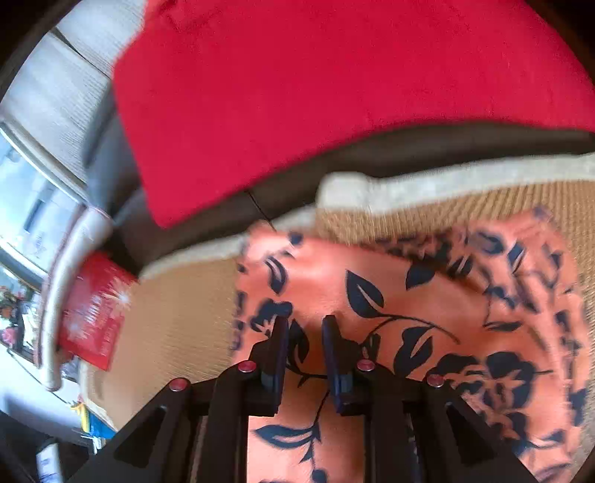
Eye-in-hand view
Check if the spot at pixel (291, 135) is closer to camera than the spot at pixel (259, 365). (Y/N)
N
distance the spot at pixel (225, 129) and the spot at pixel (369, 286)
about 316 millimetres
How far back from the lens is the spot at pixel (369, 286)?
about 131 millimetres
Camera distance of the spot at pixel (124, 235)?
about 569 millimetres
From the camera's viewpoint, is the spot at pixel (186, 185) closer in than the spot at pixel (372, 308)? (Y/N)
N
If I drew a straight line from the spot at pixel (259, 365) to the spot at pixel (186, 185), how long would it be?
about 410 millimetres
